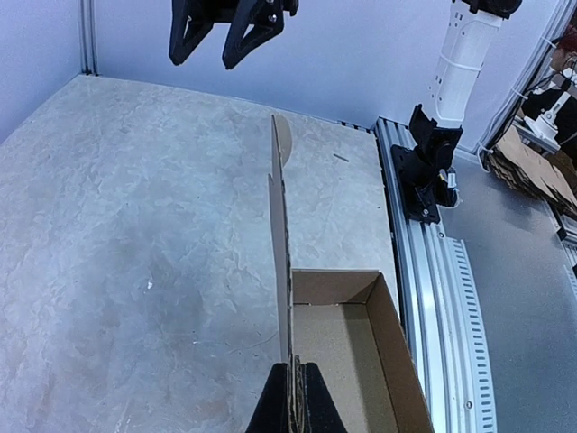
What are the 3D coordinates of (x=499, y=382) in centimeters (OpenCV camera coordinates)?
(29.2, 23.0, 33.5)

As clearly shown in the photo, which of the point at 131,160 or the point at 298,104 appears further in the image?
the point at 298,104

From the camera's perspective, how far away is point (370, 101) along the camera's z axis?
68.9 cm

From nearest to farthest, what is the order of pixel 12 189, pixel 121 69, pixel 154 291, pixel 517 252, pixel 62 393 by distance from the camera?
pixel 62 393 → pixel 154 291 → pixel 12 189 → pixel 517 252 → pixel 121 69

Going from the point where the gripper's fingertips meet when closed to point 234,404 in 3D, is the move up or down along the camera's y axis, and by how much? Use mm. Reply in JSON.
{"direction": "down", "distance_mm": 133}

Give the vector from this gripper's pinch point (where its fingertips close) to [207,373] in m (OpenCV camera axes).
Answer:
(-0.084, 0.107, 0.193)

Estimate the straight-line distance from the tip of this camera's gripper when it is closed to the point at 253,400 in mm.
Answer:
231

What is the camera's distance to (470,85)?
0.382 m

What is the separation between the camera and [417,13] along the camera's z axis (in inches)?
20.44

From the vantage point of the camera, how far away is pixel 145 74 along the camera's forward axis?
0.666m

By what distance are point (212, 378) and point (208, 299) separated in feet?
0.296

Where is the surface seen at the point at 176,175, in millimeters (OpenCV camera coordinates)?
(-168, -62, 451)

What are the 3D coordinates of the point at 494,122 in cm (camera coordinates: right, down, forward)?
(50.9, -23.6, 65.5)

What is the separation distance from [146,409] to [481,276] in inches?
20.05

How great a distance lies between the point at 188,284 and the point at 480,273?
44.5 centimetres

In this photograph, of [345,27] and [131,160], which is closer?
[131,160]

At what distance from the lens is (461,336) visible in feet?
1.230

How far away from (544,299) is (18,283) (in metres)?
0.832

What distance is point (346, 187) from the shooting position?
519 millimetres

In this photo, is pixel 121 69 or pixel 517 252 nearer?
pixel 517 252

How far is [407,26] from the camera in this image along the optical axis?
21.51 inches

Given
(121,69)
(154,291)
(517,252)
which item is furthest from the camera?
(121,69)

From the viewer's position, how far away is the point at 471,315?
0.401 meters

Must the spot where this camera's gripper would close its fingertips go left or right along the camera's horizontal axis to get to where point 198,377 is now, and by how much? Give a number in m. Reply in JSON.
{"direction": "left", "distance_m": 0.092}

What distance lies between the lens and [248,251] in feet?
1.296

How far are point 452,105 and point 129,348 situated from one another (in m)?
0.518

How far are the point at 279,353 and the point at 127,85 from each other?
60.7 cm
